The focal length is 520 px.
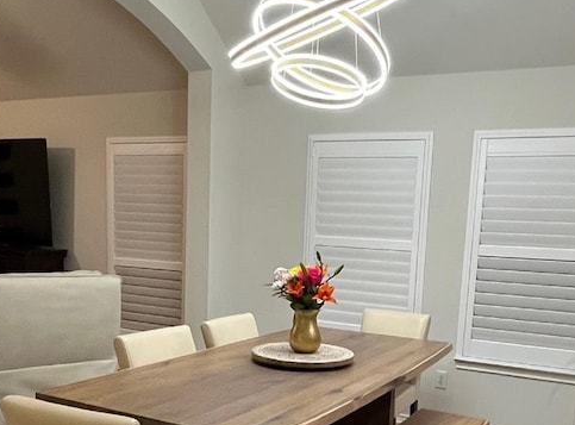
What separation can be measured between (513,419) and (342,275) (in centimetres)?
155

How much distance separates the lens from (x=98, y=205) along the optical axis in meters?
5.17

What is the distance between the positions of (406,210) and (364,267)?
0.54 metres

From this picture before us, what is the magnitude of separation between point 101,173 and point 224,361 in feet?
10.9

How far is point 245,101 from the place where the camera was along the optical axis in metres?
4.31

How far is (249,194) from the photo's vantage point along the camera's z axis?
4329 millimetres

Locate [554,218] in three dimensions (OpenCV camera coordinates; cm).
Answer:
(172, 4, 324)

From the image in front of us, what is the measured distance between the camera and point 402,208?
3.74 m

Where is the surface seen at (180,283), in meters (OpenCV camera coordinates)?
(-0.96, 0.65, 4.76)

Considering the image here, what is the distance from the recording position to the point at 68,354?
3.25 metres

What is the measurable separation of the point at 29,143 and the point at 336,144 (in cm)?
303

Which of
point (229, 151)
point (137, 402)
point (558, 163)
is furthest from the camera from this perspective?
point (229, 151)

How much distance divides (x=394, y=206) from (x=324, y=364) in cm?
180

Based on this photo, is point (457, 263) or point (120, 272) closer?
point (457, 263)

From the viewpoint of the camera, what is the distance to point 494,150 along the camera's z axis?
343cm

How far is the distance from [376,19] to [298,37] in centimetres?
130

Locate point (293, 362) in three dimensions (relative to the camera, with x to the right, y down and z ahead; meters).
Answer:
(0.03, 0.65, 2.24)

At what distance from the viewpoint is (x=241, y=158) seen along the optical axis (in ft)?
14.2

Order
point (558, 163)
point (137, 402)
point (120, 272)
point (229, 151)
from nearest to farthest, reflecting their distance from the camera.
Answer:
1. point (137, 402)
2. point (558, 163)
3. point (229, 151)
4. point (120, 272)

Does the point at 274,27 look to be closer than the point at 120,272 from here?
Yes

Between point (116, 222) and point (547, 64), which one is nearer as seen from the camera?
point (547, 64)

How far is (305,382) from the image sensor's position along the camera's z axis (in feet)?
6.82

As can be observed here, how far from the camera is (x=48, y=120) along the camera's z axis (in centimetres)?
544
